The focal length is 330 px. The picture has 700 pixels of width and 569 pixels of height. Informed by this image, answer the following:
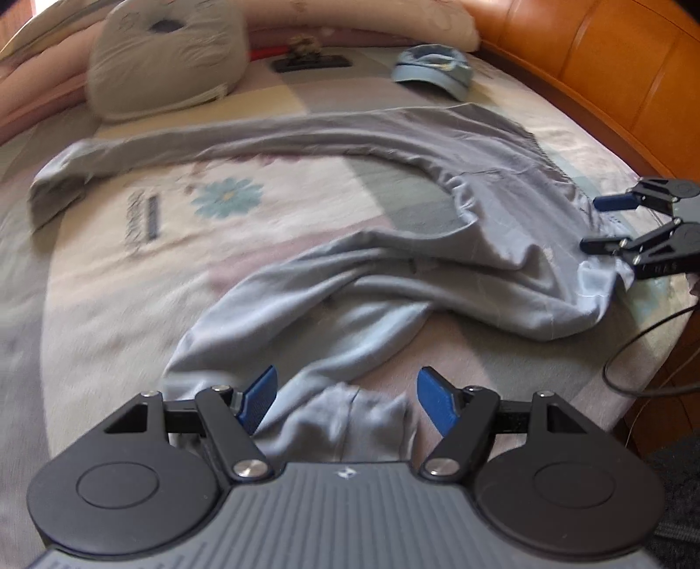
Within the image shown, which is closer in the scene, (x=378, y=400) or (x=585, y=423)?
(x=585, y=423)

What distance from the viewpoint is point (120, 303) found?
0.224 meters

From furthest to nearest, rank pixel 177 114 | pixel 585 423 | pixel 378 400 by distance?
pixel 177 114 → pixel 378 400 → pixel 585 423

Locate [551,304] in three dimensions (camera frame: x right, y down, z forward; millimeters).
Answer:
(179, 8, 244)

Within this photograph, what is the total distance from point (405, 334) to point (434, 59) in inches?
24.86

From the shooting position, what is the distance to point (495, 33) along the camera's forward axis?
2.401 ft

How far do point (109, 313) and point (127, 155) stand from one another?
0.223 m

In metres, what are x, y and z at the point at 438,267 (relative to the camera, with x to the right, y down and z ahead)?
(0.077, -0.023, 0.264)

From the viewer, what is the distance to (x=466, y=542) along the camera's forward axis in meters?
0.036

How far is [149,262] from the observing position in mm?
251

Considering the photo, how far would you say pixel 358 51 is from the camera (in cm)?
64.6

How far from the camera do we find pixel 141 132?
374 mm

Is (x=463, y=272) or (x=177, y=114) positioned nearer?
(x=463, y=272)

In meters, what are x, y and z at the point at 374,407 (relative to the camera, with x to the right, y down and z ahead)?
(0.017, 0.069, 0.193)

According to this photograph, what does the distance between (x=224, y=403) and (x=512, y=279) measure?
0.257 meters

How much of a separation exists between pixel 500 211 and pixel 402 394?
22.4 centimetres

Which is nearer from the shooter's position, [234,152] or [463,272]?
[463,272]

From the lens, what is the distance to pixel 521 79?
2.369ft

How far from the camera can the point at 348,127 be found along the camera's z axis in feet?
1.234

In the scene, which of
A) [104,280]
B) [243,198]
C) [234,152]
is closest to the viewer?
[104,280]

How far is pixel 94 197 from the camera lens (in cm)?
29.0

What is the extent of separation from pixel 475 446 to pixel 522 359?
20.4cm

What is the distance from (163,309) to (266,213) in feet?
0.432
